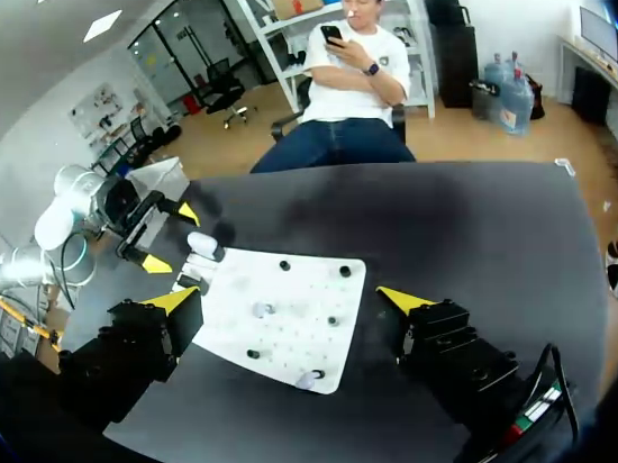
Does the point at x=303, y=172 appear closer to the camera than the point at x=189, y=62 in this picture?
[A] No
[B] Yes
B
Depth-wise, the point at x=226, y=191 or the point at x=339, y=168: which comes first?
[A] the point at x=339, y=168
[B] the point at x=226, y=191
A
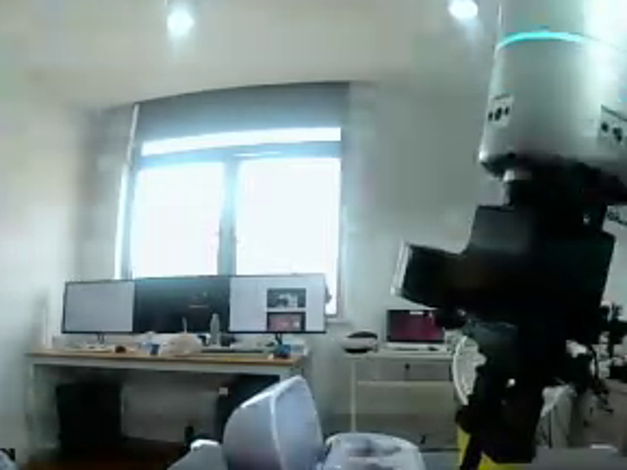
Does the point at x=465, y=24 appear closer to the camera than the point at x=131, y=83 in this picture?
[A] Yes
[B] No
A
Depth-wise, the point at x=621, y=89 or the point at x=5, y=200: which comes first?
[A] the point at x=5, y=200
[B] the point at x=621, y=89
B
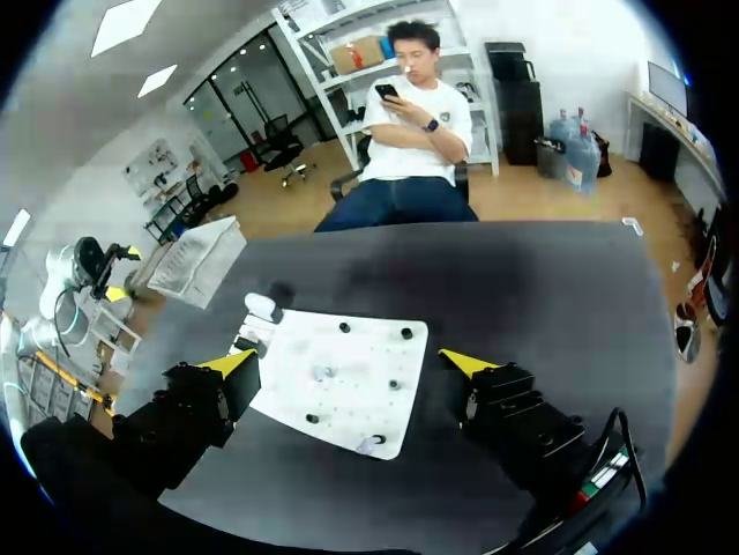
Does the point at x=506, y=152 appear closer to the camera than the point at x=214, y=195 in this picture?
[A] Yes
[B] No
A
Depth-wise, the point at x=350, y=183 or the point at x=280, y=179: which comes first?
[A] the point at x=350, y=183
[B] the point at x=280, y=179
A
